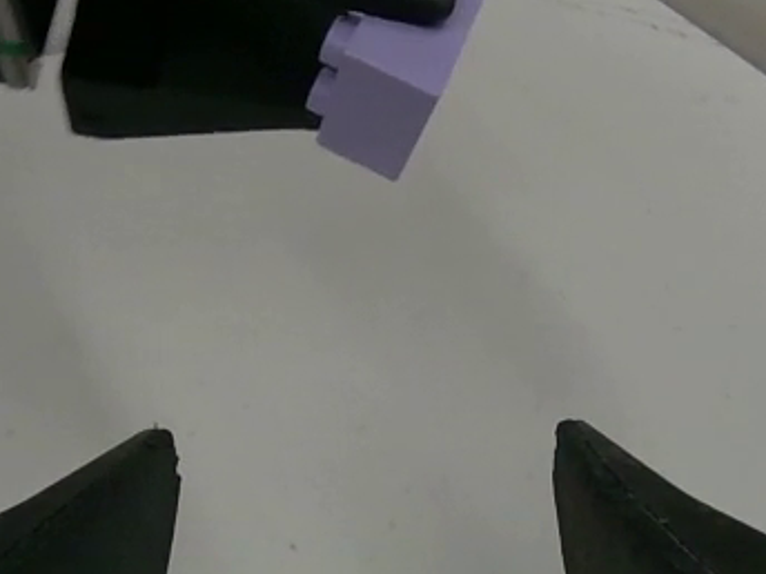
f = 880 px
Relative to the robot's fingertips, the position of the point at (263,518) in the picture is lower.
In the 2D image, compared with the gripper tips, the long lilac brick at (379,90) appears higher.
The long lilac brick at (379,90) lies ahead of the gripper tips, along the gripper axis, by 6cm.
